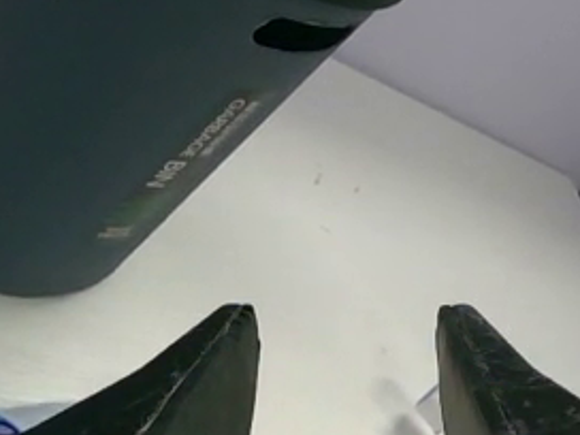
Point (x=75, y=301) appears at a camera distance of 18 in.
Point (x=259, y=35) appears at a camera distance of 13 in.
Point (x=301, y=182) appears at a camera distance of 26 in.
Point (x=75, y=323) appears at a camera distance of 18 in.
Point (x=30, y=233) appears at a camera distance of 16 in.
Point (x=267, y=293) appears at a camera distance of 22 in.
